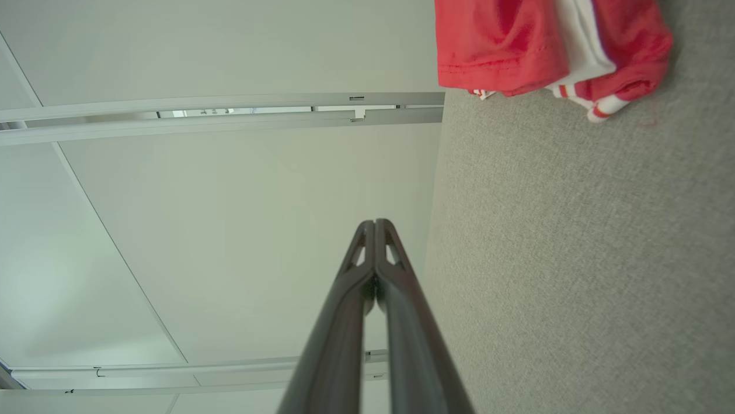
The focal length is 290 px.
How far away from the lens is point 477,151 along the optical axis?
0.958 feet

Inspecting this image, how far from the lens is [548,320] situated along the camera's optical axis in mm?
204

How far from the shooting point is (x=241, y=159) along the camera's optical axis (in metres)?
0.779

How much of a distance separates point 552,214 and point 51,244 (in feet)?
4.511

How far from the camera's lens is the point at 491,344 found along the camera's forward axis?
0.286 m

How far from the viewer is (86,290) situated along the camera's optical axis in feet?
3.351

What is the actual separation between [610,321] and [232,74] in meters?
0.780

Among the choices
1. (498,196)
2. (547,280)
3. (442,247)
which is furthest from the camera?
(442,247)

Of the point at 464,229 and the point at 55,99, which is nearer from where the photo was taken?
the point at 464,229

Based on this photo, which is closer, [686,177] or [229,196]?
[686,177]

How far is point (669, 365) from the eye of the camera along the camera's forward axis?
0.128 m

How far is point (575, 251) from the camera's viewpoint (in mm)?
177

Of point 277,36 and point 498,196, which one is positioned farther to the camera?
point 277,36

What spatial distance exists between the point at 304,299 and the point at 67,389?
1529 millimetres

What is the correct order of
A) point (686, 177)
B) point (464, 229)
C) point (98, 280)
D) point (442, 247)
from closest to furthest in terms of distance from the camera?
point (686, 177) < point (464, 229) < point (442, 247) < point (98, 280)

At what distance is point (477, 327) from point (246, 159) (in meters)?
0.695

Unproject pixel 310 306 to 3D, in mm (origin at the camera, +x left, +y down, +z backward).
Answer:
(216, 376, -1094)

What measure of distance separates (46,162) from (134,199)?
0.800ft

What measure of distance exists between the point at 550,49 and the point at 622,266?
116mm

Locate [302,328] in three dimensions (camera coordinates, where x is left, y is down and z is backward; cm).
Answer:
(25.8, 48.3, -115.2)

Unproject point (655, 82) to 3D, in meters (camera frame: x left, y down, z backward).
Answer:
(-0.124, -0.053, -0.119)

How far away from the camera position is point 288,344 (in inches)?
47.58

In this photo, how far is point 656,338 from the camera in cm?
13.4
